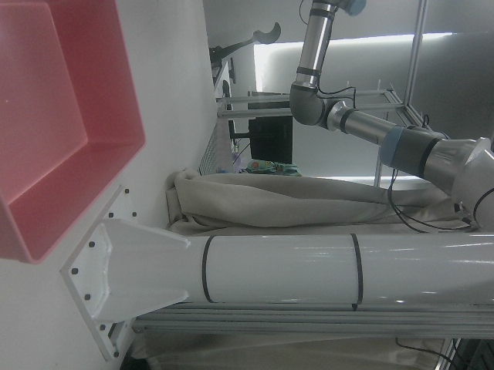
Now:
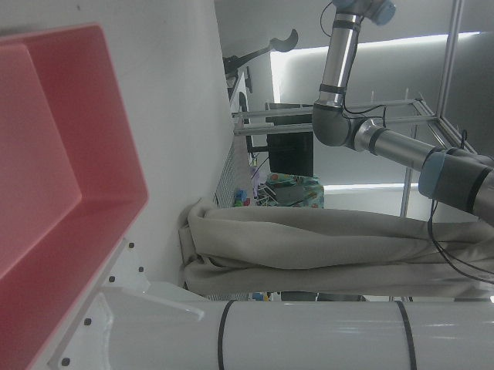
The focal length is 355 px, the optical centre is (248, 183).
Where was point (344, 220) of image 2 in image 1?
[315, 187]
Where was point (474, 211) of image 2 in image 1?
[424, 175]
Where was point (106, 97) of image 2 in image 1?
[113, 50]
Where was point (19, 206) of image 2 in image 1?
[41, 135]
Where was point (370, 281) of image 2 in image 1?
hidden
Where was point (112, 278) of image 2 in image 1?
[111, 214]
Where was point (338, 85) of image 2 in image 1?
[313, 68]
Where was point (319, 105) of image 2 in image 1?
[296, 85]
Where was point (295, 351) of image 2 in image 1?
[266, 269]
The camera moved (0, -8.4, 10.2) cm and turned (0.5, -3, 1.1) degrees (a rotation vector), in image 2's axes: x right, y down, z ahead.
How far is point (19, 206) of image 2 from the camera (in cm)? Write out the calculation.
In image 1: (41, 135)
Lens distortion: small
Corrected for the turn = (41, 135) rotated by (-0.5, 3, -1.1) degrees = (65, 143)
Shift in y = 143 − 206 = -63 px
Pixels from centre = 143 − 183 = -40 px
Depth = (focal length × move down − pixels from centre × move ahead) / shift = (355 × (-8.4) − (-40) × 10.2) / (-63) = (-2982 − (-408)) / (-63) = -2574 / (-63) = 40.9 cm
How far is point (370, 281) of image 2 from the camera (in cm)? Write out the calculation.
In image 1: hidden, so can't triangulate
Estimated depth ≈ 87.8 cm
